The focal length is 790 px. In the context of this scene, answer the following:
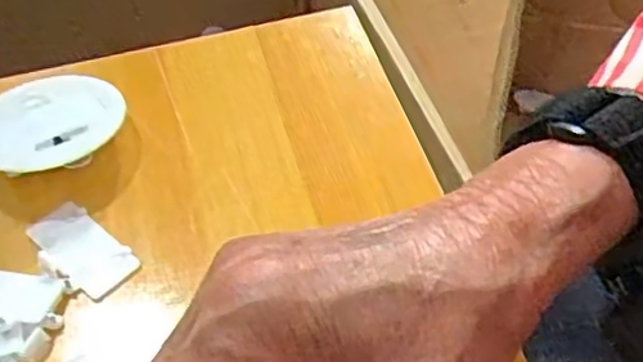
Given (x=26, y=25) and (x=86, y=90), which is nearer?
(x=86, y=90)

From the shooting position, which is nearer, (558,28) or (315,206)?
(315,206)

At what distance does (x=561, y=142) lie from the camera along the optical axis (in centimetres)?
22.1

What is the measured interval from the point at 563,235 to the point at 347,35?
21.0 centimetres

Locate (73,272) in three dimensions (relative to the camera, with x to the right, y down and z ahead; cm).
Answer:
(-9.6, 3.5, 30.6)

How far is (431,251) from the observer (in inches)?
7.60

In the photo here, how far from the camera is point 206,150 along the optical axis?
353 mm

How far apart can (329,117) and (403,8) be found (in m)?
0.835

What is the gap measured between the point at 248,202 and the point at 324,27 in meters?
0.108

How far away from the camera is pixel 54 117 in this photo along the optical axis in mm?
338

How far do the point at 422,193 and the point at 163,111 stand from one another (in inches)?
4.91

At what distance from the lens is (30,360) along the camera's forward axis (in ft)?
0.930

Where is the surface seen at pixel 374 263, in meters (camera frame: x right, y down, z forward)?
(0.013, 0.020, 0.189)

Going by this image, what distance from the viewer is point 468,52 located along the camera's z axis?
1.140 meters

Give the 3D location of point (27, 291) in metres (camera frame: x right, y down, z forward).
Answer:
(-0.112, 0.042, 0.301)

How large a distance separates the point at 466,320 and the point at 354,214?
153 mm

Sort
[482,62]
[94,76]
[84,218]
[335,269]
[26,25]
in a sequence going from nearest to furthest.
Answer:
[335,269]
[84,218]
[94,76]
[26,25]
[482,62]

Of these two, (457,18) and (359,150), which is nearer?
(359,150)

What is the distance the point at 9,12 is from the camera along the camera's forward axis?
0.804 m

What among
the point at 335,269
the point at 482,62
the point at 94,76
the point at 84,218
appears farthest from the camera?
the point at 482,62

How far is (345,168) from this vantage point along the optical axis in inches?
13.58

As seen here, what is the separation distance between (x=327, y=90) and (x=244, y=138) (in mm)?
46

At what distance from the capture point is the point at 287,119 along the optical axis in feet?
1.192
